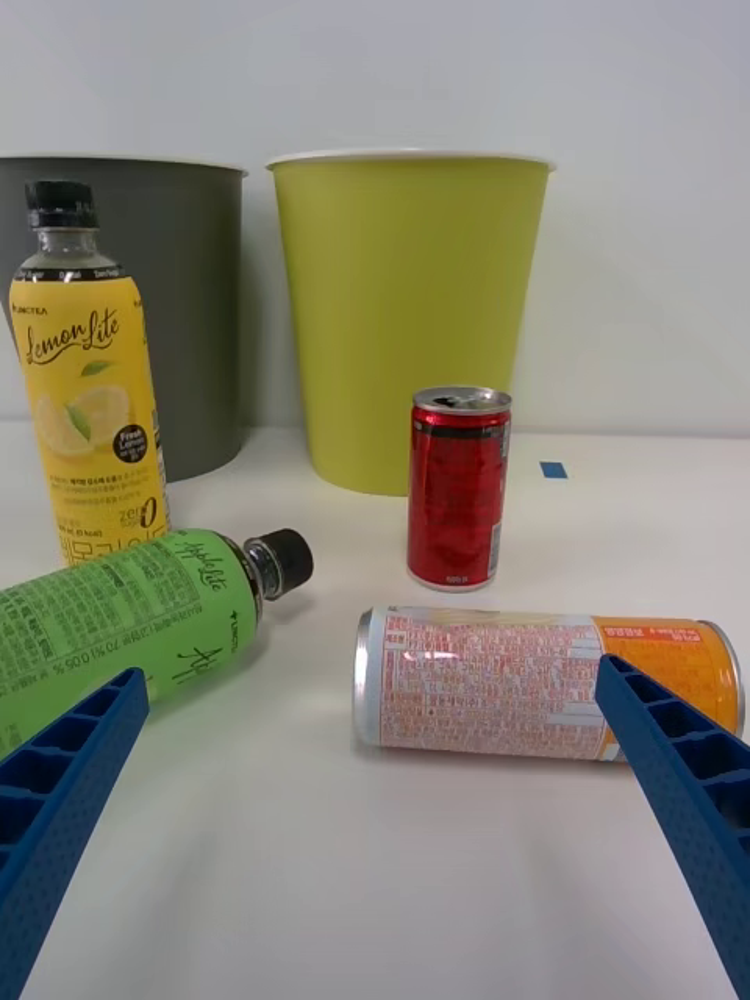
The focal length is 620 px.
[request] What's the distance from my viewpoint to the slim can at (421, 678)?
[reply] around 212 mm
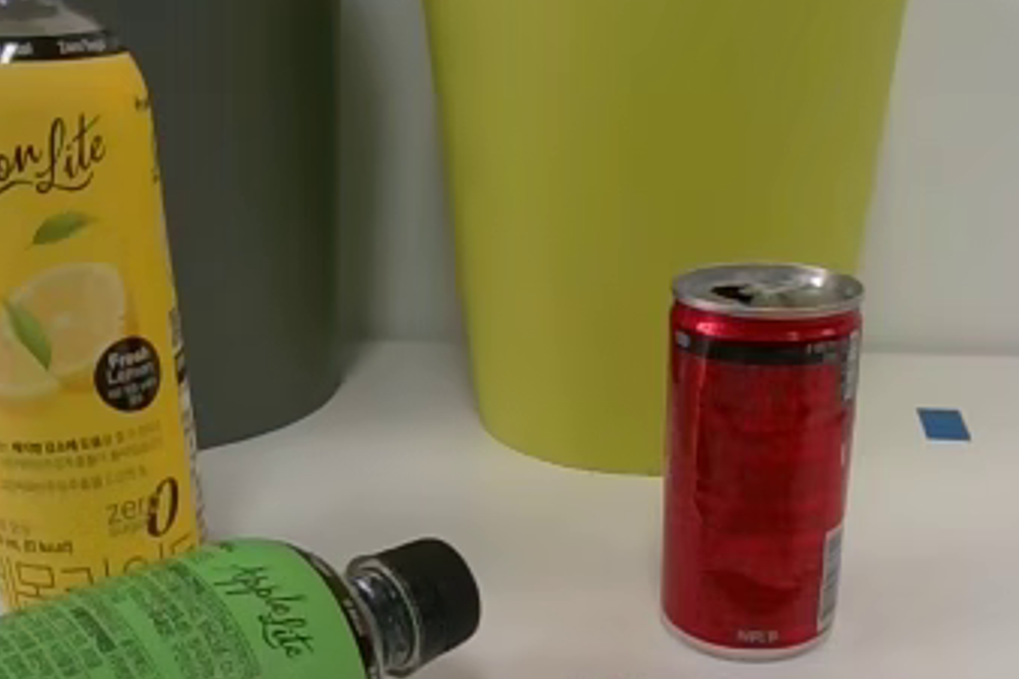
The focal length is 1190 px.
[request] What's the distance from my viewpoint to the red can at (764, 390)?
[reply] around 306 mm
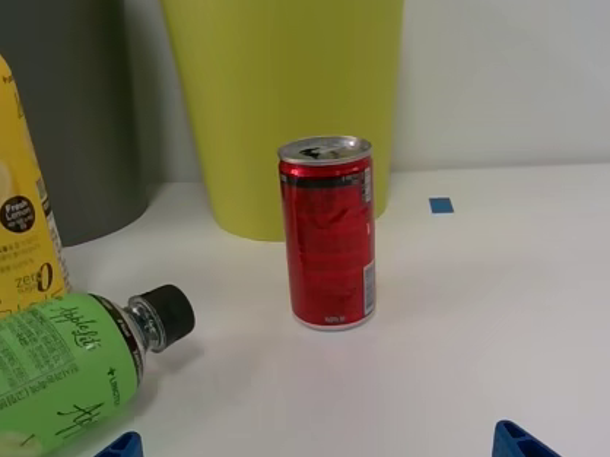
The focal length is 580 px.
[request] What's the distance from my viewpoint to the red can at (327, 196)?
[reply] around 300 mm
